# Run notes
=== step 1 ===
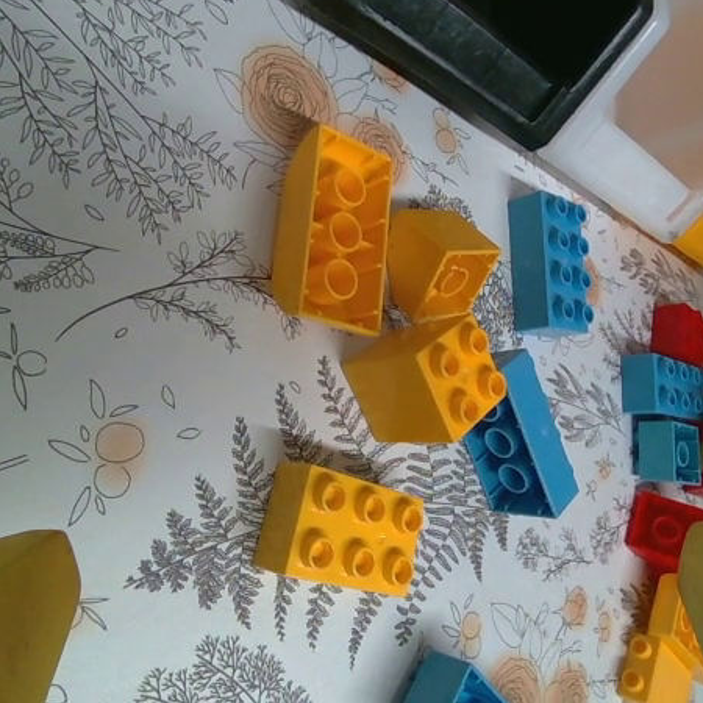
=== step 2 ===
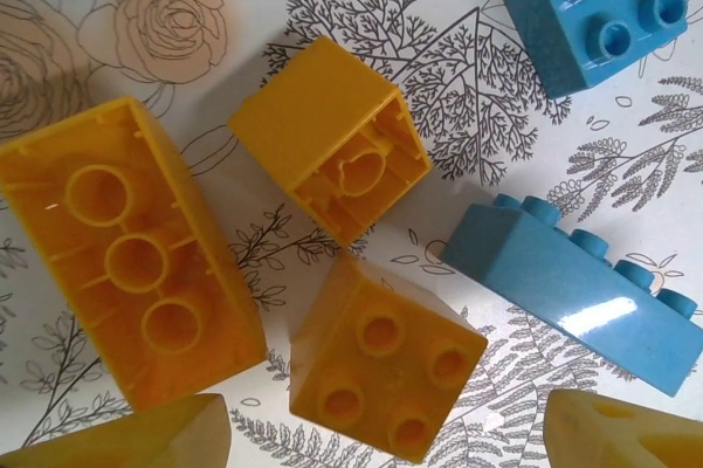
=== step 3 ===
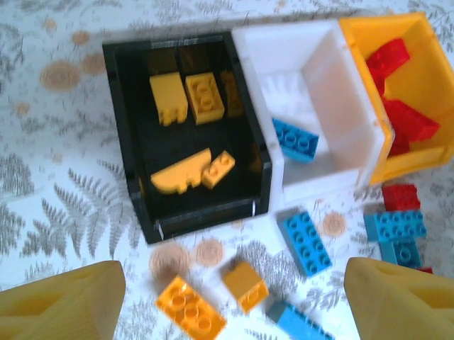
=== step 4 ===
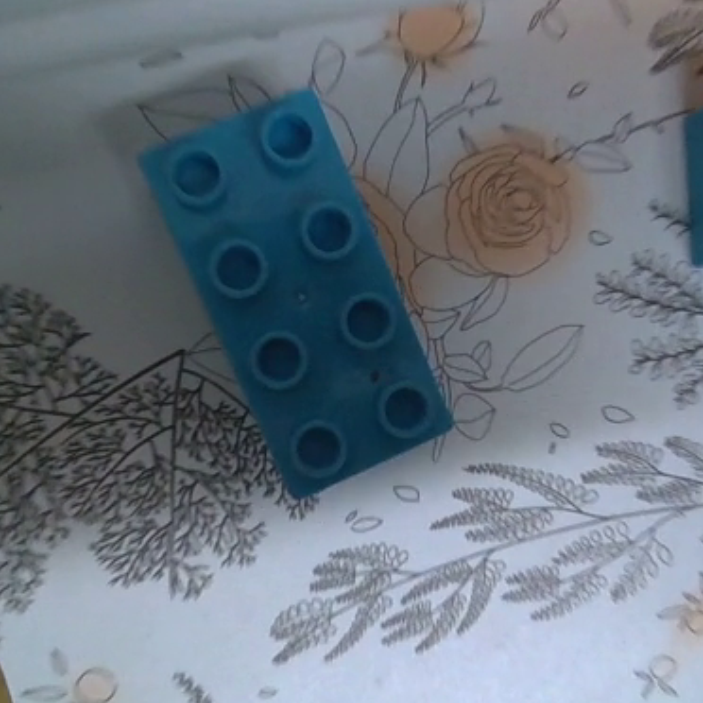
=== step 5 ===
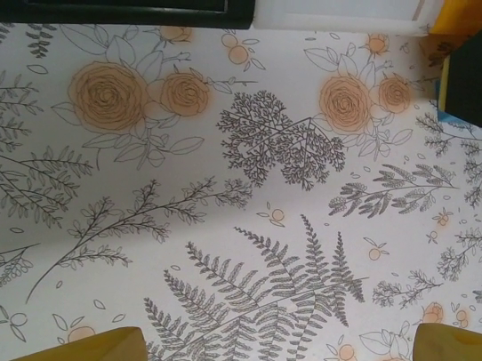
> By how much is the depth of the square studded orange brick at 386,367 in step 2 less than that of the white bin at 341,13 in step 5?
0.106 metres
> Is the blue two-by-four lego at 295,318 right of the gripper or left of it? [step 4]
Left
